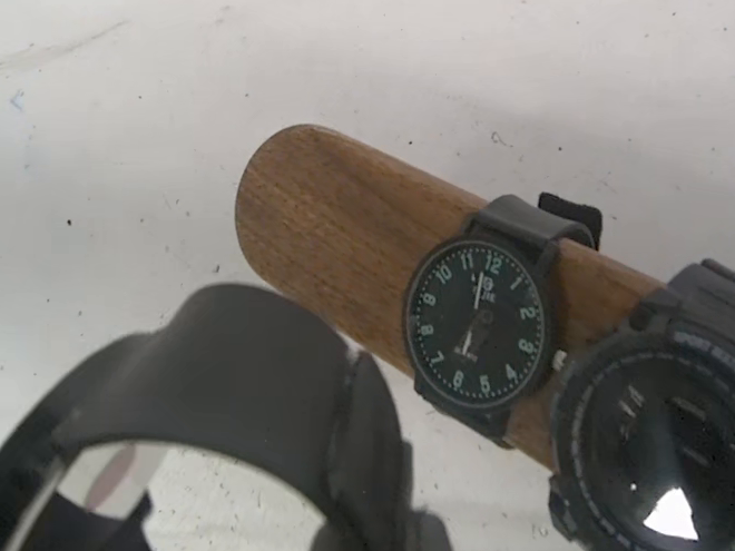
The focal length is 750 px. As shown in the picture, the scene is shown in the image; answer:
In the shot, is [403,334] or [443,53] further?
[443,53]

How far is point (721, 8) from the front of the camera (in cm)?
27.7

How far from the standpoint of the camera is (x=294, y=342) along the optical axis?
0.102 m

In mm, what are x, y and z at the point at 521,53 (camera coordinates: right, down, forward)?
(66, -89, 309)

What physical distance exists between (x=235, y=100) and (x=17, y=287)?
0.143 m

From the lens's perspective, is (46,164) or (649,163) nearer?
(649,163)

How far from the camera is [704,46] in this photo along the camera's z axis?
0.276m

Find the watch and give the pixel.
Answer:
[222,438]

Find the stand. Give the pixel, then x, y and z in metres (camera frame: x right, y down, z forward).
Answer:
(334, 210), at (-0.010, -0.019, 0.222)

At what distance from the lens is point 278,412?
9.3 cm

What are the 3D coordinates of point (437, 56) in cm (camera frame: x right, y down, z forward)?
(3.1, -9.3, 32.6)

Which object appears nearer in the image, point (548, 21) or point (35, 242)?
point (548, 21)

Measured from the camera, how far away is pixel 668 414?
16.0 cm

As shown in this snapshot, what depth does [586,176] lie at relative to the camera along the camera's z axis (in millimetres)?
281

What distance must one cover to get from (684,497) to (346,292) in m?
0.099

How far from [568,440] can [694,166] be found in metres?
0.137

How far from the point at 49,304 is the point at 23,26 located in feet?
0.647

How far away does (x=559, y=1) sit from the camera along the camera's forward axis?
0.308 metres

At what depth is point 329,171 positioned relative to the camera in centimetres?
22.6
